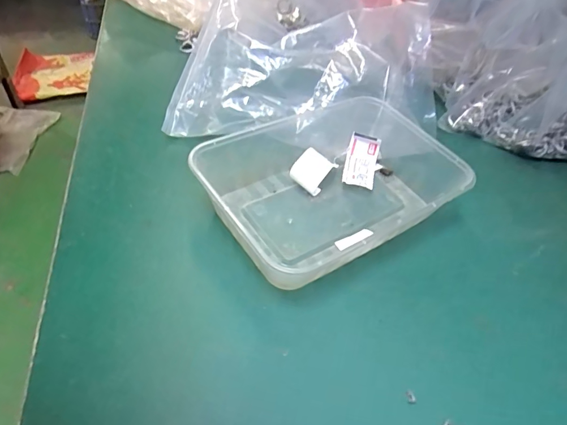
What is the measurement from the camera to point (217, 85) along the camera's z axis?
0.419 meters

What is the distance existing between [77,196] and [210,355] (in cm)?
19.3

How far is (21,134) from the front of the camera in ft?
5.076

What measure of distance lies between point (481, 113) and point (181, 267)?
376 millimetres

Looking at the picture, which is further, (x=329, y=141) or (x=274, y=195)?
(x=329, y=141)

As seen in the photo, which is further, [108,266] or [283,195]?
[283,195]

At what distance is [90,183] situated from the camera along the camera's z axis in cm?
37.5

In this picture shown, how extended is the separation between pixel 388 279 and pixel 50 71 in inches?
81.14

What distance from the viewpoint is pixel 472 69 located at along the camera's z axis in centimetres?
47.1

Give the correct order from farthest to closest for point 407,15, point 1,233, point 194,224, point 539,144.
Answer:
point 1,233 > point 539,144 > point 407,15 > point 194,224

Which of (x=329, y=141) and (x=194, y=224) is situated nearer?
(x=194, y=224)

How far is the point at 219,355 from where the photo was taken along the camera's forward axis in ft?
0.892

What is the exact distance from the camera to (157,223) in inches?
13.66

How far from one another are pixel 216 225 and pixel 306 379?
0.486ft

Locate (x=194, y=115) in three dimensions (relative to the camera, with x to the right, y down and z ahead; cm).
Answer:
(-9.4, -10.2, 43.4)

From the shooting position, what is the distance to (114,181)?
38.1 cm

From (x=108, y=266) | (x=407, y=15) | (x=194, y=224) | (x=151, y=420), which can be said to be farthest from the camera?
(x=407, y=15)

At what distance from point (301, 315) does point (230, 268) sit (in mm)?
68

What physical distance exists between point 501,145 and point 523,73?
0.082m

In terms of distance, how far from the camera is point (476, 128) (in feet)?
1.557

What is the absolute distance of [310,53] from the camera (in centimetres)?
46.3

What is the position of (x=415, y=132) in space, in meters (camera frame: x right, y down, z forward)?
(0.130, -0.078, 0.404)

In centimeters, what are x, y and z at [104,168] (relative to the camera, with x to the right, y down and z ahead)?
(-17.0, -4.2, 39.2)
